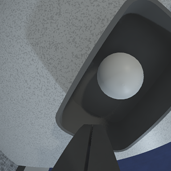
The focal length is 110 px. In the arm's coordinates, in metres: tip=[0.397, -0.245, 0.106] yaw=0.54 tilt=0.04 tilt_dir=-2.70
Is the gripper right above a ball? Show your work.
Ball: at (120, 75)
Going straight down, the gripper lands at: (98, 84)
Offset right in the picture ≈ 0.029 m
Offset up in the picture ≈ 0.037 m
Picture right, in the arm's axes = (cos(yaw), sin(yaw)) = (cos(0.54), sin(0.54)) = (0.858, 0.514)
Picture up, in the arm's axes = (-sin(yaw), cos(yaw)) = (-0.514, 0.858)
Move = offset right · picture right + offset up · picture up = 0.029 · (0.858, 0.514) + 0.037 · (-0.514, 0.858) = (0.006, 0.047) m
Target = tip + move = (0.397, -0.245) + (0.006, 0.047) = (0.403, -0.198) m
Length of the move = √(0.006² + 0.047²) = 0.047 m
Lined up (within 0.02 m)? 0.047 ≥ 0.02, so no
